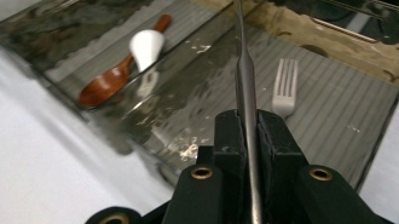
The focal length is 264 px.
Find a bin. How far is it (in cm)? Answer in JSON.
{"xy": [358, 11], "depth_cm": 28.3}
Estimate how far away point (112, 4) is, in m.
0.359
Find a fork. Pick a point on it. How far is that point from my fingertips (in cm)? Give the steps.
Where the fingertips would meet: at (240, 126), depth: about 11.2 cm
Fork: at (284, 85), depth: about 29.0 cm
Ahead = object depth - fingertip depth = 29.0 - 11.2 = 17.8 cm
Right of the fingertips: about 6.3 cm
Down from the fingertips: about -3.5 cm
Straight-line distance = sqrt(ahead^2 + right^2 + down^2) = sqrt(17.8^2 + 6.3^2 + (-3.5)^2) = 19.2 cm
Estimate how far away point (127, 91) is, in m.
0.212
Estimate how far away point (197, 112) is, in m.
0.273
